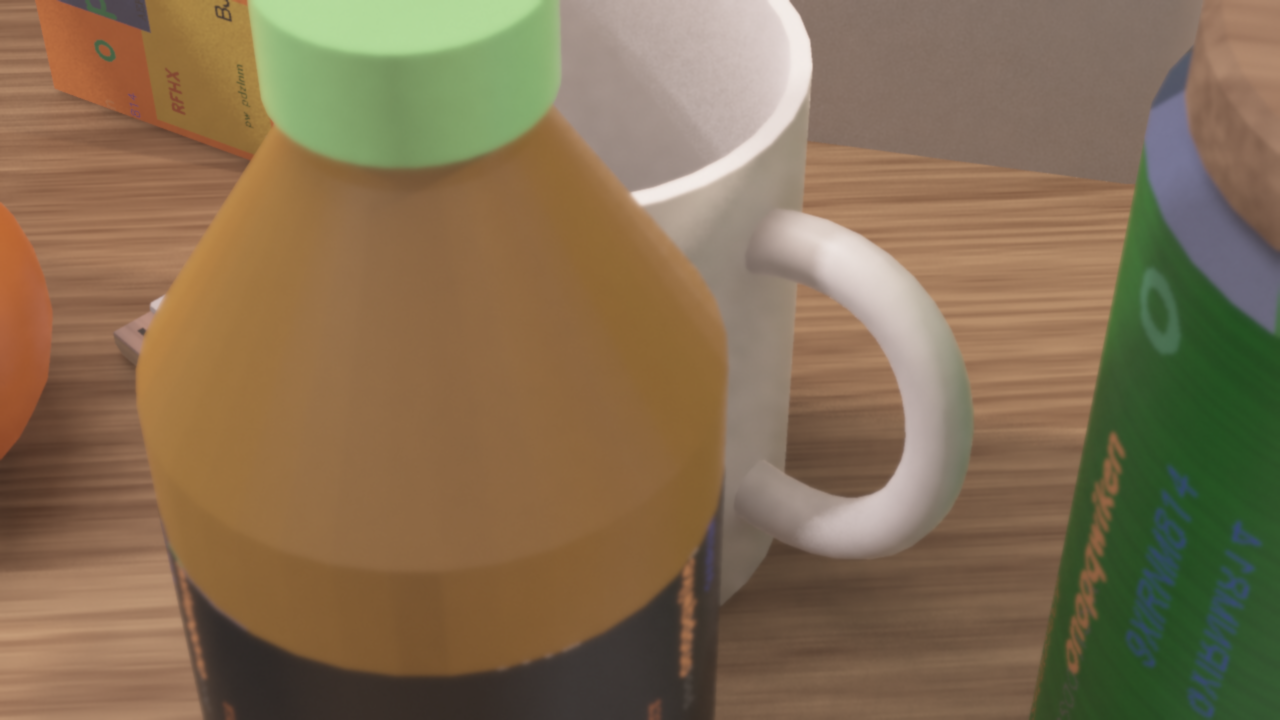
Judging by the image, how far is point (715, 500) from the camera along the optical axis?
0.247 m

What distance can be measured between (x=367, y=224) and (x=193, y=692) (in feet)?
0.535

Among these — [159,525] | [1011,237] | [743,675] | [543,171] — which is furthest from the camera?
[1011,237]

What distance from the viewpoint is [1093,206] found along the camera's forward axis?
447 mm

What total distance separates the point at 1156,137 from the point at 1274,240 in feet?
0.096

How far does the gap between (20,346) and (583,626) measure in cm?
16.5

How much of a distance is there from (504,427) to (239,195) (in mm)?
38

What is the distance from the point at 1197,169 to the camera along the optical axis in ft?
0.831

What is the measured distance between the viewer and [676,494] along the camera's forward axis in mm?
232

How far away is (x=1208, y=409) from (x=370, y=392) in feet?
0.329

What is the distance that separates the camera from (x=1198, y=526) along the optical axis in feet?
0.863

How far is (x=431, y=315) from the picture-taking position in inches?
8.42

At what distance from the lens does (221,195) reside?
1.473 feet

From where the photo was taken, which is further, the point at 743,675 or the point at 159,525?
the point at 159,525

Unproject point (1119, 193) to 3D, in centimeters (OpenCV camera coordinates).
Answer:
(9.9, -3.5, 45.0)

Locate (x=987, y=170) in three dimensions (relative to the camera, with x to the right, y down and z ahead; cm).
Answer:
(7.3, -4.0, 45.6)

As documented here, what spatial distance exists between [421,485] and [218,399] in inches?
0.94

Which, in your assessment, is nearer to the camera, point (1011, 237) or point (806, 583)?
point (806, 583)

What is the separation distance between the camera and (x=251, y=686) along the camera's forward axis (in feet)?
0.795

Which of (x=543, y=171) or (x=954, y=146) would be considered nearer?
(x=543, y=171)

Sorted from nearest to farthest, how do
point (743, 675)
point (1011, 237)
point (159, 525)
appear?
point (743, 675) < point (159, 525) < point (1011, 237)

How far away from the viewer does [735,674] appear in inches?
14.04

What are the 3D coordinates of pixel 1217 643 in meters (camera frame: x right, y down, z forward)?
(0.072, 0.035, 0.270)
